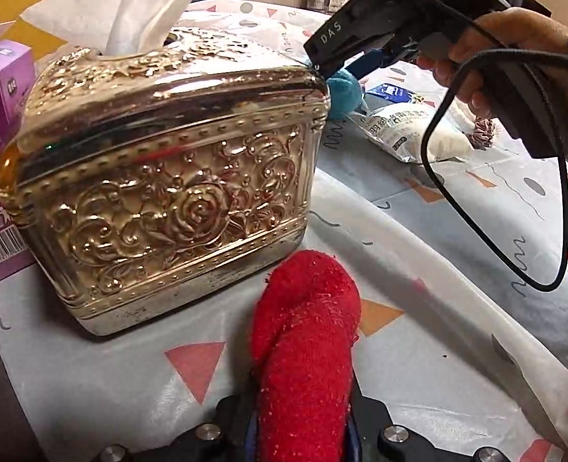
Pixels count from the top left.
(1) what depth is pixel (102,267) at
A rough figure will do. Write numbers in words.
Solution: Ten centimetres
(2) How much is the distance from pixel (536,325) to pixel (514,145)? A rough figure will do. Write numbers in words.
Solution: Thirty-four centimetres
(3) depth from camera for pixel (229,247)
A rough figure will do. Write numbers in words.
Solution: Thirteen centimetres
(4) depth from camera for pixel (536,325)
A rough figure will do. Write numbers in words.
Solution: Fifteen centimetres
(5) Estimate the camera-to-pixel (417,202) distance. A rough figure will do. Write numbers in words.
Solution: Twenty-two centimetres
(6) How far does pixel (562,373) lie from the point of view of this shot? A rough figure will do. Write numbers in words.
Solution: Ten centimetres
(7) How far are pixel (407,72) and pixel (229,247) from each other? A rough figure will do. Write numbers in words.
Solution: Fifty-five centimetres
